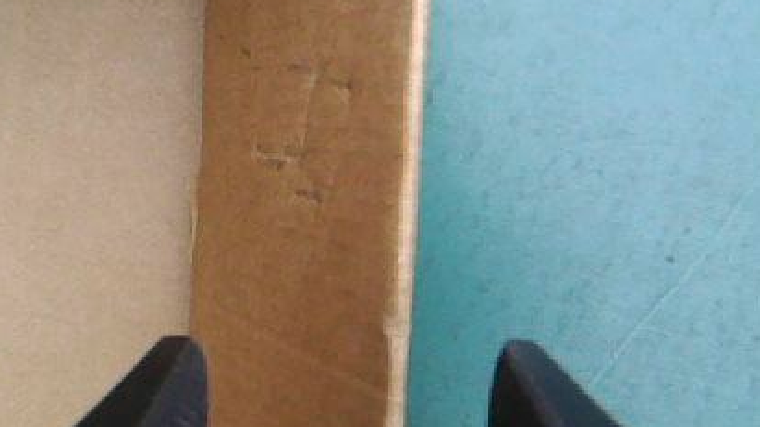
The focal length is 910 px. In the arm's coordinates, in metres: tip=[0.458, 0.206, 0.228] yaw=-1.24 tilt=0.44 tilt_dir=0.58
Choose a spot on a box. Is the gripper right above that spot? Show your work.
Box: at (85, 67)
Where the gripper would land: (363, 370)
Offset right in the picture ≈ -0.084 m
Offset up in the picture ≈ 0.065 m
Picture right, in the arm's axes = (cos(yaw), sin(yaw)) = (cos(-1.24), sin(-1.24)) = (0.325, -0.946)
Picture up, in the arm's axes = (-sin(yaw), cos(yaw)) = (0.946, 0.325)
Move = offset right * picture right + offset up * picture up = -0.084 * (0.325, -0.946) + 0.065 * (0.946, 0.325) = (0.034, 0.101) m
Goal = tip + move = (0.458, 0.206) + (0.034, 0.101) = (0.492, 0.307) m
Length of the move = sqrt(0.034^2 + 0.101^2) = 0.107 m
Lined up (within 0.02 m)? 0.107 >= 0.02, so no
